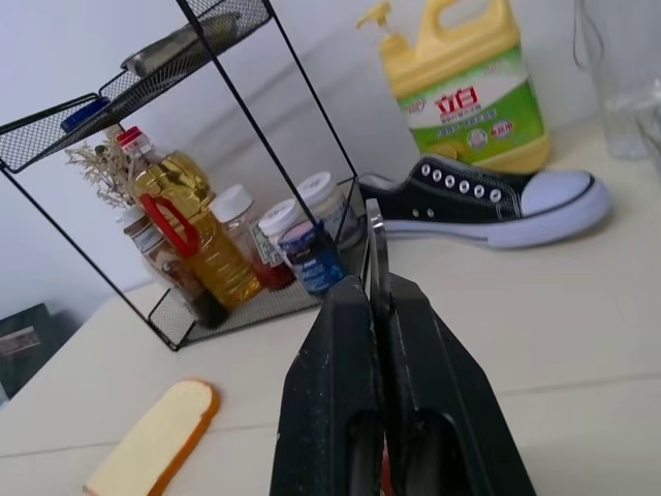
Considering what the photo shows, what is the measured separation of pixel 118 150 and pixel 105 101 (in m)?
0.162

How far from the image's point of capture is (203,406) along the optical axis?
0.416 m

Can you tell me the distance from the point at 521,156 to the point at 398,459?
1.571 ft

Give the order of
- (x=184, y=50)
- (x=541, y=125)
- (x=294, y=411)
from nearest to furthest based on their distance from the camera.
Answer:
(x=294, y=411), (x=184, y=50), (x=541, y=125)

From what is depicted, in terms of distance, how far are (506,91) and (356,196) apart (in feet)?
0.717

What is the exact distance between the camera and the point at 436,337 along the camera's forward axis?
70 millimetres

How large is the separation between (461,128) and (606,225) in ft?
0.608

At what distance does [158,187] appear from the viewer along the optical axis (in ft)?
1.697

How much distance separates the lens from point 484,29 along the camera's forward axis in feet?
1.356

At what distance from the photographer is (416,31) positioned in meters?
0.471

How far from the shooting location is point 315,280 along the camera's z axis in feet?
1.548

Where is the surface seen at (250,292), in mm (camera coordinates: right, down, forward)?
(-107, 64, 581)

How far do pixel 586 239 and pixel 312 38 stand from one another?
0.408 metres

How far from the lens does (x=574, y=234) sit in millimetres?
371

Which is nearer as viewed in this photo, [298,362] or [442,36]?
[298,362]

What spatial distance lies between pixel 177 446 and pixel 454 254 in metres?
0.340

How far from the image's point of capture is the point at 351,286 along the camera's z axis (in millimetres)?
84

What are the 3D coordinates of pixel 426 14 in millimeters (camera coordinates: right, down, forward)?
(109, -253, 438)

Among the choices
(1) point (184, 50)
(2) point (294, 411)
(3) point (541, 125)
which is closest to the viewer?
(2) point (294, 411)

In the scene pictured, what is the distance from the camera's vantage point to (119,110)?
1.452 ft

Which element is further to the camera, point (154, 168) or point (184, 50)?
point (154, 168)

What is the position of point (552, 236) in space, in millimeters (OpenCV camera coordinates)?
(203, -10, 361)

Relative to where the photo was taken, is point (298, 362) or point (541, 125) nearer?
point (298, 362)
